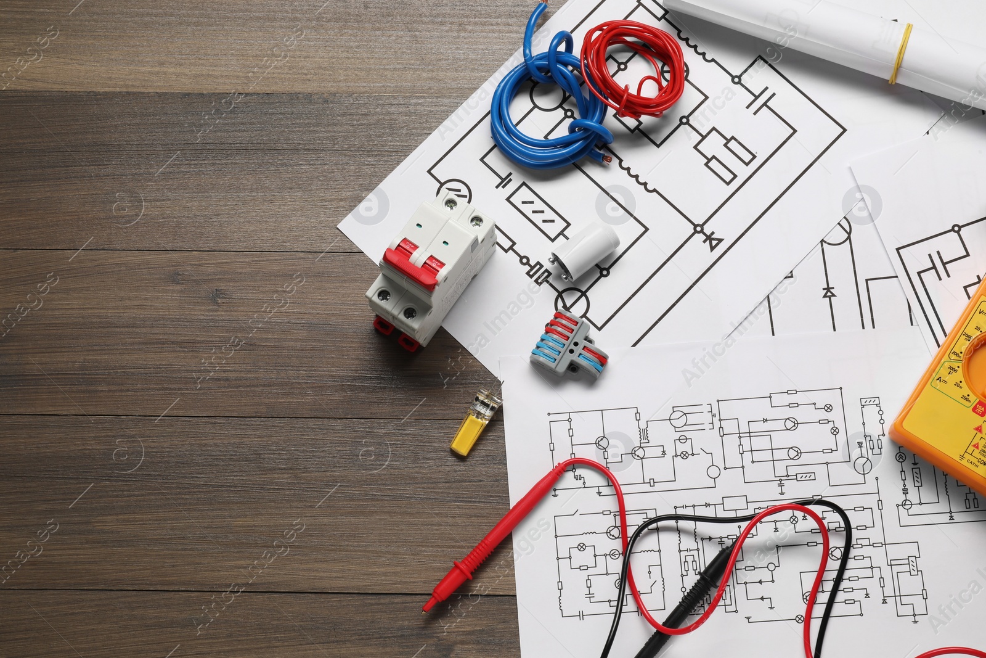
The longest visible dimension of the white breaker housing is 8.1cm.
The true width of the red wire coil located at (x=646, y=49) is 6.4cm.
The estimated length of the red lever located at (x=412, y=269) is 3.0cm.
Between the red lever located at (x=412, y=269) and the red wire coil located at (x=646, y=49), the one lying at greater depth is the red wire coil.
